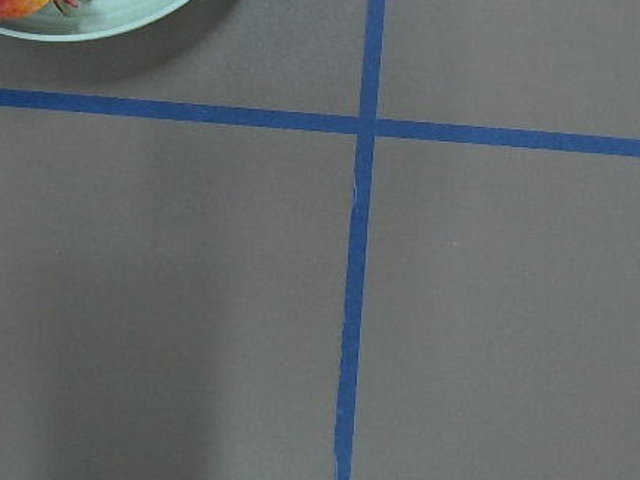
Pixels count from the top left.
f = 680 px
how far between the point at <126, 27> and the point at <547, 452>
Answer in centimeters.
That's roughly 33cm.
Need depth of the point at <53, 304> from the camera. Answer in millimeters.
375mm from the camera.
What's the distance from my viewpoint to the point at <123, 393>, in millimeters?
377mm.
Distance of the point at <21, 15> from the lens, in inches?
13in or so.
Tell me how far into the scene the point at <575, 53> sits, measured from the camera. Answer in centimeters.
Somewhere near 40cm.
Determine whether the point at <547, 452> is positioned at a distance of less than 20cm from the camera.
No
